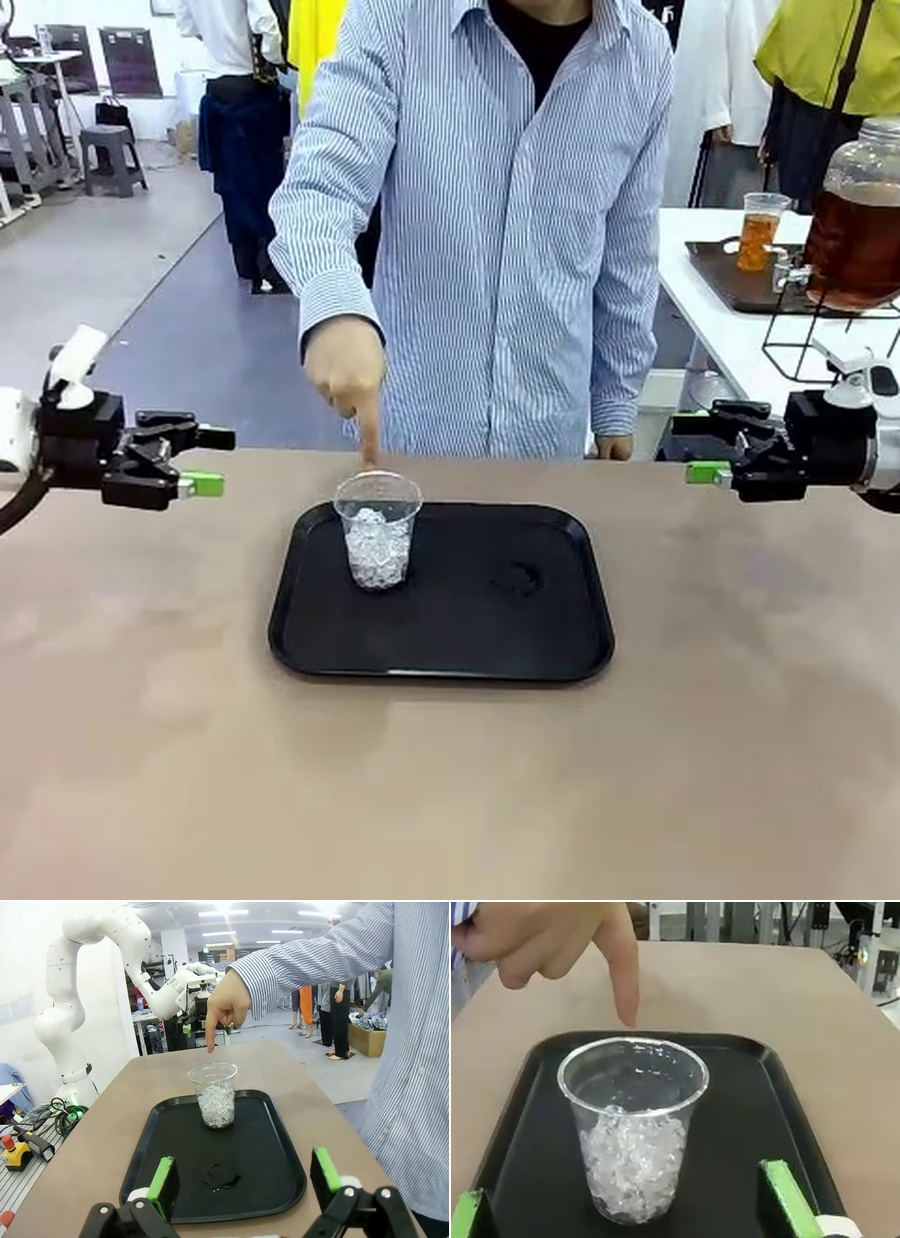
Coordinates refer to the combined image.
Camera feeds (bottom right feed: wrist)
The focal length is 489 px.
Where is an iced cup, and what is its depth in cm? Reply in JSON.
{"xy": [634, 1131], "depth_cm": 28.4}
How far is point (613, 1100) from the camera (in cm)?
33.8
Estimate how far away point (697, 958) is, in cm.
84.0
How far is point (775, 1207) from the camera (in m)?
0.128
